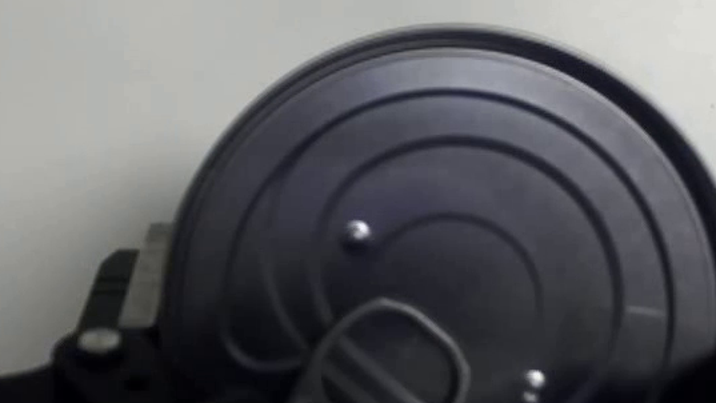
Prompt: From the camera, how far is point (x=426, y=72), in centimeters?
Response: 13.8 centimeters.

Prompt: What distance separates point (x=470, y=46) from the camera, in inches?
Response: 5.5 inches.

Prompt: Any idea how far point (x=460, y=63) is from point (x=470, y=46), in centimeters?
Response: 0.3 centimeters.

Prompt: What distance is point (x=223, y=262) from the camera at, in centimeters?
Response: 13.6 centimeters.

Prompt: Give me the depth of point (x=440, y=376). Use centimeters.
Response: 13.6 centimeters.

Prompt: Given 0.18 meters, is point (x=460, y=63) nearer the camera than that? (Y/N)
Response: Y.

